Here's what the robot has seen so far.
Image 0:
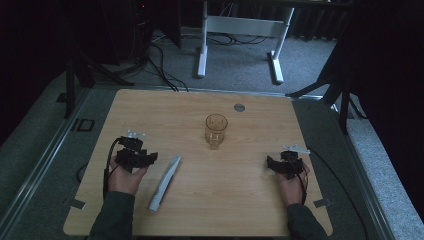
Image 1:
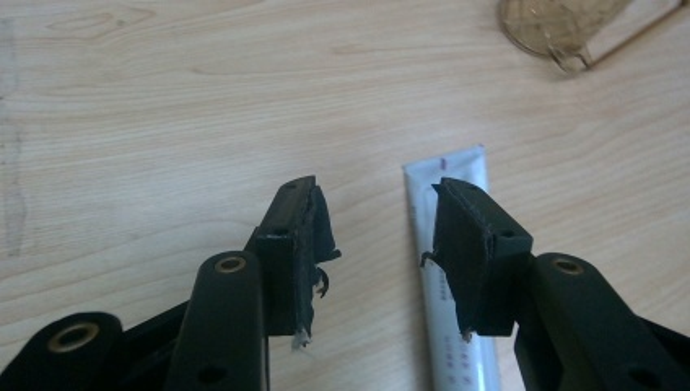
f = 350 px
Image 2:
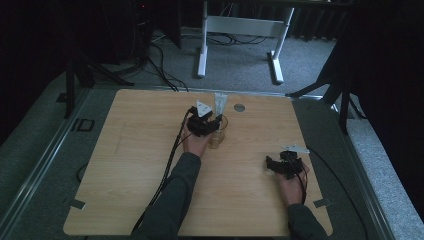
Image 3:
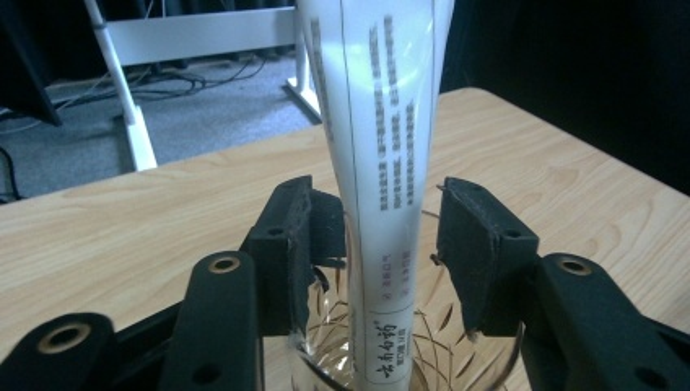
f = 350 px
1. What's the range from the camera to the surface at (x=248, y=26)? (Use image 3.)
56.2 inches
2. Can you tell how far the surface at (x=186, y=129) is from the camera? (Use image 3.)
57.1 inches
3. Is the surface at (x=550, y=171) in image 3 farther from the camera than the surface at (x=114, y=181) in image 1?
yes
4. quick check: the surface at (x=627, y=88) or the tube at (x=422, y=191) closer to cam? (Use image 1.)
the tube at (x=422, y=191)
